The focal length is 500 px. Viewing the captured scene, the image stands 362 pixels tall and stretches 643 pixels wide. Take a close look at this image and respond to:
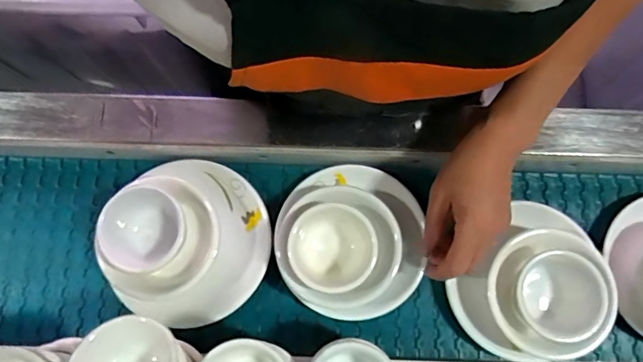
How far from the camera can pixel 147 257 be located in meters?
0.478

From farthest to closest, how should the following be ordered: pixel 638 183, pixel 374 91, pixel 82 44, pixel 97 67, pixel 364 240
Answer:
1. pixel 97 67
2. pixel 82 44
3. pixel 638 183
4. pixel 364 240
5. pixel 374 91

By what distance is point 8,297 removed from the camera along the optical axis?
0.498m

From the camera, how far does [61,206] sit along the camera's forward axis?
0.516 metres

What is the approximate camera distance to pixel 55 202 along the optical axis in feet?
1.697

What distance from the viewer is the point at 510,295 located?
476 mm

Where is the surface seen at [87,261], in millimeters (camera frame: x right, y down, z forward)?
(-238, 81, 508)

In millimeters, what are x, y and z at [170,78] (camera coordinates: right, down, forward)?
(-356, -243, 1183)

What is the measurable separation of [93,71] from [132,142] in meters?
0.757

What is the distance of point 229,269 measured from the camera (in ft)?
1.613

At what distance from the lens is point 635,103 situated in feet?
3.550

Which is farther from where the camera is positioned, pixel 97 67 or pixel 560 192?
pixel 97 67

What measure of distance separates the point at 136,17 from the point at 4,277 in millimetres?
520

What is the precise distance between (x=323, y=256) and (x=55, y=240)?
27.5 centimetres

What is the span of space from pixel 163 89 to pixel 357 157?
34.53 inches

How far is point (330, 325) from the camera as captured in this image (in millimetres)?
490

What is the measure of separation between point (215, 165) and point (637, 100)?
3.248ft

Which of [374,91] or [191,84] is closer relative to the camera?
[374,91]

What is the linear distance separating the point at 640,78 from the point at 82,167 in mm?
1095

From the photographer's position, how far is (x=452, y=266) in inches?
16.09

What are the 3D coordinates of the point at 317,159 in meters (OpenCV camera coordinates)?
(-0.004, -0.023, 0.519)

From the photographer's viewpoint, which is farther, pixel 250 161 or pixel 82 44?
pixel 82 44

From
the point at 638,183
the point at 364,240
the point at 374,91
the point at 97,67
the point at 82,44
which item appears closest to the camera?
the point at 374,91
